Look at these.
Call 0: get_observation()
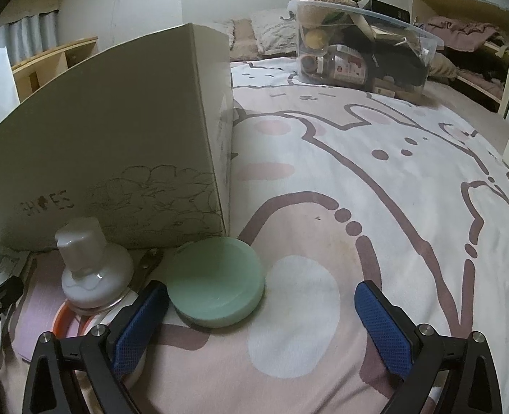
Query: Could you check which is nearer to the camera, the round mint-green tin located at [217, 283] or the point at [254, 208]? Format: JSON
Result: {"value": "round mint-green tin located at [217, 283]"}
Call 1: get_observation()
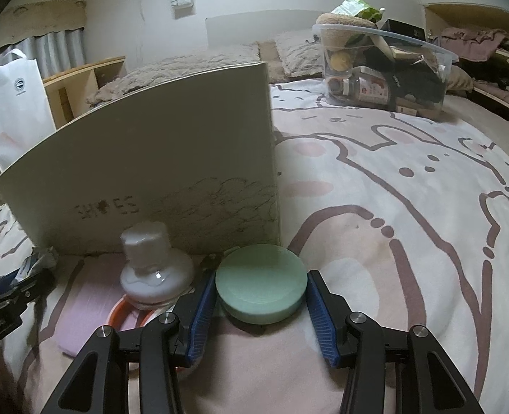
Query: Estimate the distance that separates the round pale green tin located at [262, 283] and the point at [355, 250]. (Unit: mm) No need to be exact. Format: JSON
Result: {"value_mm": 71}
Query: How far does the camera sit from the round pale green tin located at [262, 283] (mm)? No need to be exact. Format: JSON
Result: {"value_mm": 106}
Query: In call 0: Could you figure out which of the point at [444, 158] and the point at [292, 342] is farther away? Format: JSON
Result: {"value": "point at [444, 158]"}
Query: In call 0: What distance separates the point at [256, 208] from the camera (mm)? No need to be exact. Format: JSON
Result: {"value_mm": 150}
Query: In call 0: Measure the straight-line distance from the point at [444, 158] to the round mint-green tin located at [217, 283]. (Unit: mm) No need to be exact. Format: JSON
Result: {"value_mm": 300}
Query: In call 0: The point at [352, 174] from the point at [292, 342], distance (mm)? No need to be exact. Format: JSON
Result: {"value_mm": 145}
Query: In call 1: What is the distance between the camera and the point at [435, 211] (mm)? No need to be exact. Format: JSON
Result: {"value_mm": 152}
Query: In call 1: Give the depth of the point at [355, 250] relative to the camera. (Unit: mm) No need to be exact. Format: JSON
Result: {"value_mm": 135}
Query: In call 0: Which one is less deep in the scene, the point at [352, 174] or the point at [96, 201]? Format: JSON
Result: {"value": "point at [96, 201]"}
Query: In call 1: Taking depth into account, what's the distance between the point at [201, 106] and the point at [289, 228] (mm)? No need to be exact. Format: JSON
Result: {"value_mm": 106}
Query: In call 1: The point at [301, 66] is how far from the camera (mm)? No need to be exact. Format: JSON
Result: {"value_mm": 736}
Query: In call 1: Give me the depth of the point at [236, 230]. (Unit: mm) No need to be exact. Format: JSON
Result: {"value_mm": 140}
